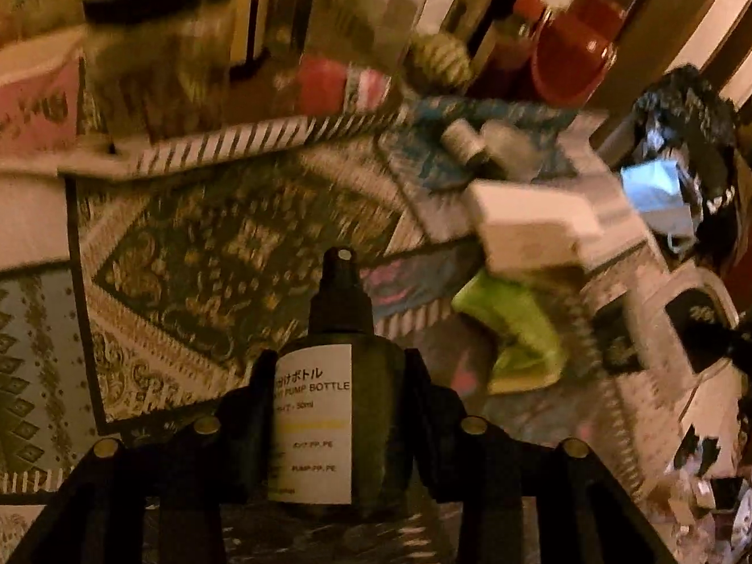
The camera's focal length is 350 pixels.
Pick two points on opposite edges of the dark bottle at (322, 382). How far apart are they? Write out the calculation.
Actual span ≈ 3.6 cm
Endpoints: (275, 379), (402, 388)
Span in the image = √((402 − 275)² + (388 − 379)²) = 127 px
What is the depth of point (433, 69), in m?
0.30
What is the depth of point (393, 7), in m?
0.21
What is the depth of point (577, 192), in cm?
31.5
